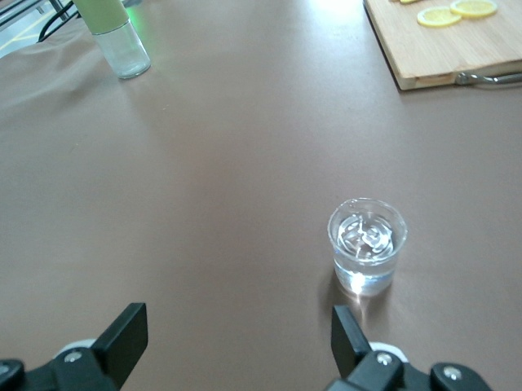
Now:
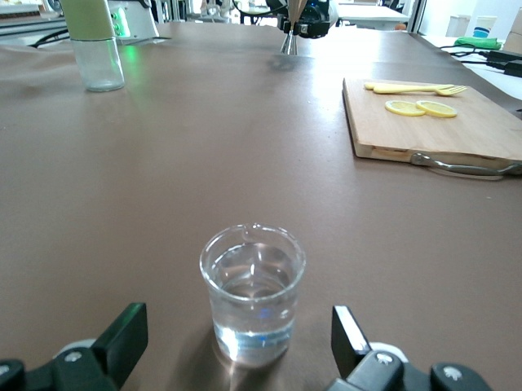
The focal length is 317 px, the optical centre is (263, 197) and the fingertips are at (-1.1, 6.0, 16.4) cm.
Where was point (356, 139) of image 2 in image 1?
[398, 72]
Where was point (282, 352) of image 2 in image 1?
[389, 283]
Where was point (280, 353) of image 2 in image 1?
[388, 283]
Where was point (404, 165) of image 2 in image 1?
[449, 88]
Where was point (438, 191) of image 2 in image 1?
[488, 110]
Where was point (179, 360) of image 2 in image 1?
[318, 300]
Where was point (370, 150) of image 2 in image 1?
[414, 81]
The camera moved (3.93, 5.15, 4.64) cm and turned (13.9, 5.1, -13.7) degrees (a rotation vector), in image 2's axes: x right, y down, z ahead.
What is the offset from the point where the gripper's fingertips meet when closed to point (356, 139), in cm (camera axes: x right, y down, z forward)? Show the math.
Match in image 1: (398, 72)
Lens distortion: small
Corrected for the turn = (398, 72) rotated by (-13.9, -5.1, 13.7) degrees = (375, 185)
Shift in y = 185 − 139 = 46 px
Pixels from centre = 185 − 197 = -12 px
Depth = (focal length × move down − pixels from centre × move ahead) ÷ shift = (317 × 5.15 − (-12) × 4.64) ÷ 46 = (1632.55 − (-55.68)) ÷ 46 = 1688.23 ÷ 46 = 36.7 cm
Right of the camera = (x − centre x) × depth ÷ focal length = (356 − 263) × 36.7 ÷ 317 = 10.8 cm
Down from the camera = (y − centre y) × depth ÷ focal length = (139 − 197) × 36.7 ÷ 317 = -6.7 cm
Offset = (right, down, depth) − fingertips = (10.8, -6.7, 36.7) − (-1.1, 6.0, 16.4) = (11.9, -12.7, 20.3) cm
Would the fingertips close on that exact spot? no
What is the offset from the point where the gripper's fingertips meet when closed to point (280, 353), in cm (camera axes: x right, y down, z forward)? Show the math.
Match in image 1: (388, 283)
Lens distortion: small
Corrected for the turn = (388, 283) rotated by (-13.9, -5.1, 13.7) degrees = (333, 396)
Shift in x = 333 − 280 = 53 px
Pixels from centre = 333 − 263 = 70 px
Depth = (focal length × move right − pixels from centre × move ahead) ÷ shift = (317 × 3.93 − 70 × 4.64) ÷ 53 = (1245.81 − 324.8) ÷ 53 = 921.01 ÷ 53 = 17.4 cm
Right of the camera = (x − centre x) × depth ÷ focal length = (280 − 263) × 17.4 ÷ 317 = 0.9 cm
Down from the camera = (y − centre y) × depth ÷ focal length = (353 − 197) × 17.4 ÷ 317 = 8.6 cm
Offset = (right, down, depth) − fingertips = (0.9, 8.6, 17.4) − (-1.1, 6.0, 16.4) = (2.0, 2.6, 1.0) cm
Would the fingertips close on that exact spot? no
